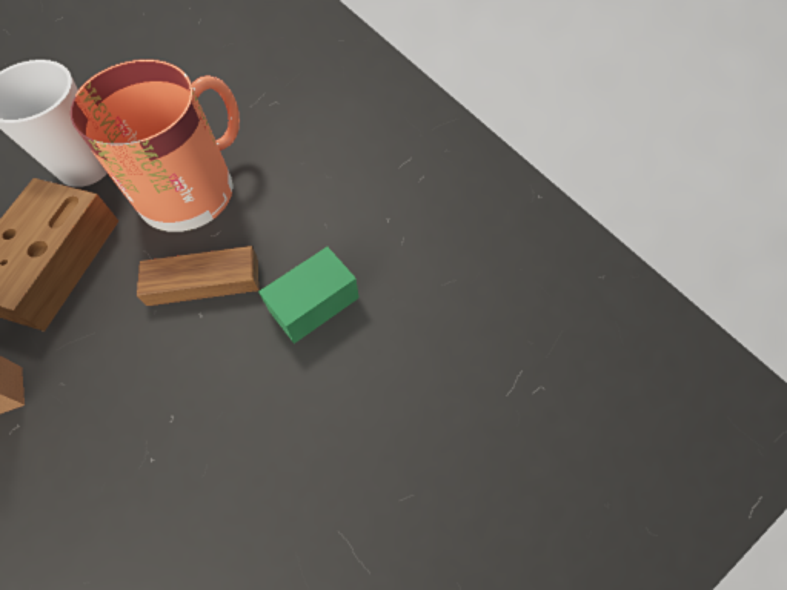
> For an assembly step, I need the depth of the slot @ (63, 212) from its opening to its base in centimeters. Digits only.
0.6
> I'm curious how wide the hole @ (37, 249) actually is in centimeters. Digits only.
1.6
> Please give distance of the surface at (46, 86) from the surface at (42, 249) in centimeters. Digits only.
15.7
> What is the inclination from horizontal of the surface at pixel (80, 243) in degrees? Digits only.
90
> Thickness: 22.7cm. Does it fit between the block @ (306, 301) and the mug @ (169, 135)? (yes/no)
No
